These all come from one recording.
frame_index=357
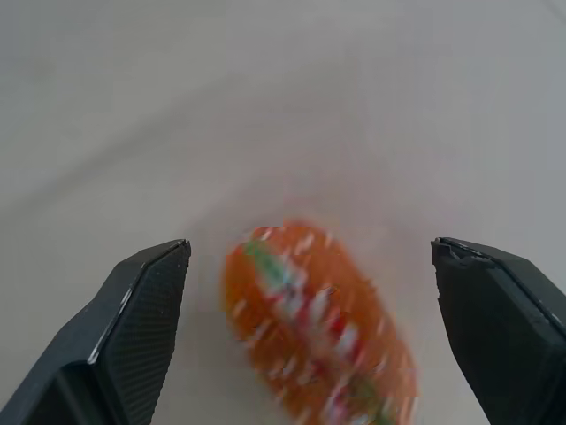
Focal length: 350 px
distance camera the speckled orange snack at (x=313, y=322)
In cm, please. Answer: 9.8
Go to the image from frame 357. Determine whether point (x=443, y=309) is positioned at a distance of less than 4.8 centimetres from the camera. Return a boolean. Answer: False
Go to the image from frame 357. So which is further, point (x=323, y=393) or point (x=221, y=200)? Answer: point (x=221, y=200)
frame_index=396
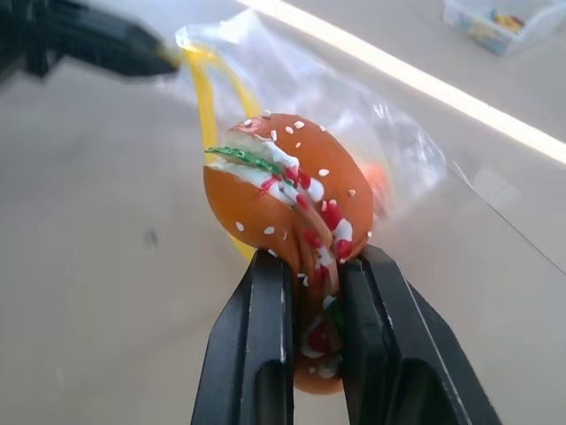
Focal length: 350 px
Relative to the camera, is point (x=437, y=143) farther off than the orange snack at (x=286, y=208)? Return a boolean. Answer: True
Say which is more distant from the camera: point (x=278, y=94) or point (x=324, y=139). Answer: point (x=278, y=94)
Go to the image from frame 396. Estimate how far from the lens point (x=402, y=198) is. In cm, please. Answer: 23.9
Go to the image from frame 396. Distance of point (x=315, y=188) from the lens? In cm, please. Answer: 7.5
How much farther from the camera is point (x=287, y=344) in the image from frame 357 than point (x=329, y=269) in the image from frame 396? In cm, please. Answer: 2.8
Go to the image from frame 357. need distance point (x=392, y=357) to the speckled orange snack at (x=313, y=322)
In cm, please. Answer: 2.6
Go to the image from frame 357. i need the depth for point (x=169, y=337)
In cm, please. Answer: 8.3
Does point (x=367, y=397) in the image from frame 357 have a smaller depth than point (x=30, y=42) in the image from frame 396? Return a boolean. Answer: True
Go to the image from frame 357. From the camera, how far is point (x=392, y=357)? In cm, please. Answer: 10.1
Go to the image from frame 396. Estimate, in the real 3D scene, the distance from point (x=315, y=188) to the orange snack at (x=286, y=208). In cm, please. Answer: 0.8
